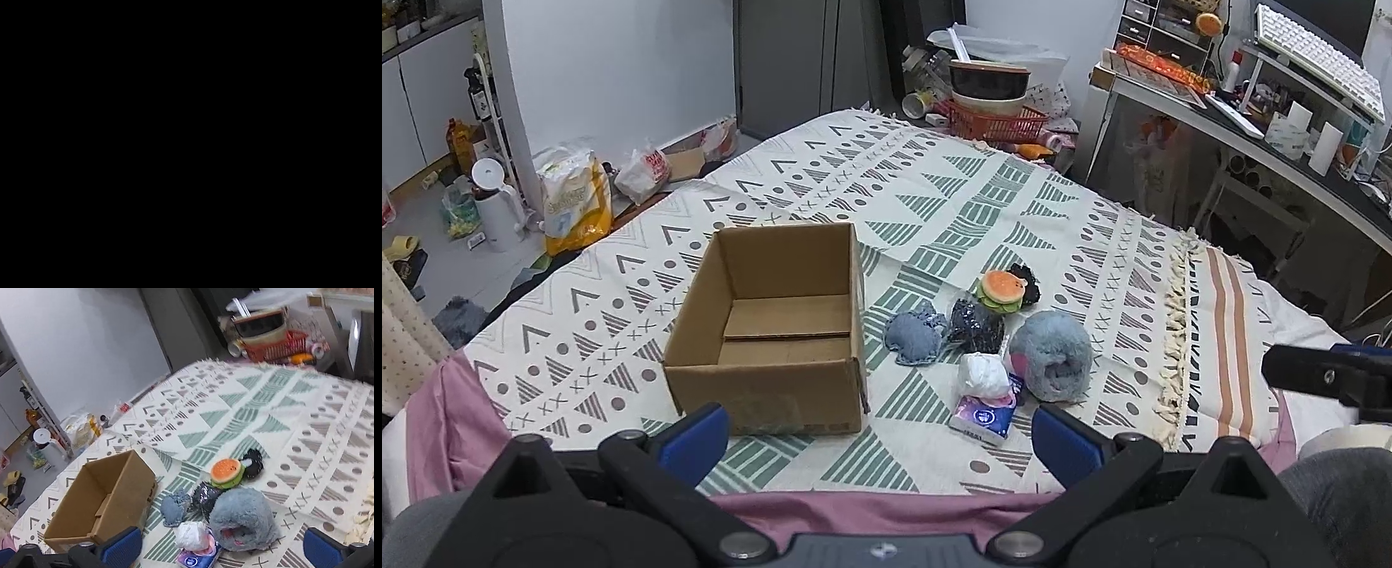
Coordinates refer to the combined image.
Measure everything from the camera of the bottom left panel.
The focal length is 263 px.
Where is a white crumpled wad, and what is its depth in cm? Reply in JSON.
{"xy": [192, 534], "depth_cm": 35.5}
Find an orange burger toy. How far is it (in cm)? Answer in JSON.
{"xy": [227, 472], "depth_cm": 42.2}
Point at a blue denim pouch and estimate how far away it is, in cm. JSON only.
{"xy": [174, 510], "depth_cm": 42.7}
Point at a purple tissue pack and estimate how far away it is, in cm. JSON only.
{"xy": [198, 561], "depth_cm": 35.2}
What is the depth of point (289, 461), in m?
0.463
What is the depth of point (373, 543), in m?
0.299
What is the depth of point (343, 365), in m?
0.748
